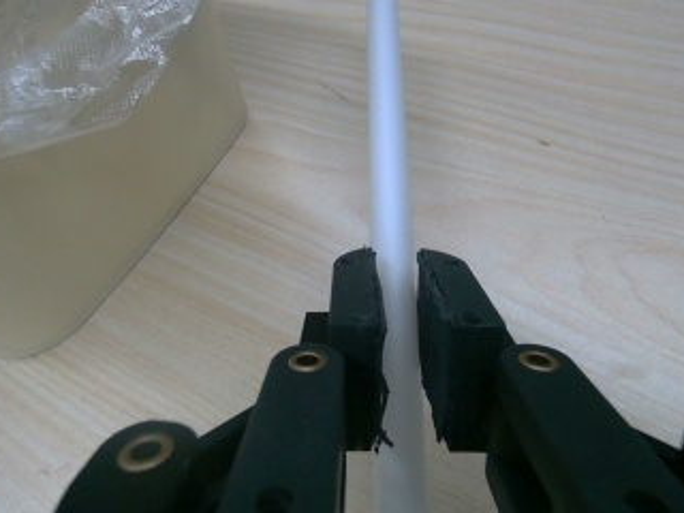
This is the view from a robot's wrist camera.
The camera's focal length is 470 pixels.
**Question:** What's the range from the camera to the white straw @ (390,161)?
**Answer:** 0.120 metres

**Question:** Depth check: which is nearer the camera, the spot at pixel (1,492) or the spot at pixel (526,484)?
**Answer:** The spot at pixel (526,484)

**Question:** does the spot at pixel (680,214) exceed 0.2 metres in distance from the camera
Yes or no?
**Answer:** No

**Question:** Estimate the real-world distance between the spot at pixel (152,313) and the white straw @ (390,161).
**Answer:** 0.095 metres

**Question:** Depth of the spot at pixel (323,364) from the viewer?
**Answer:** 0.070 metres

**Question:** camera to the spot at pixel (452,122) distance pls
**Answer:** 0.186 metres

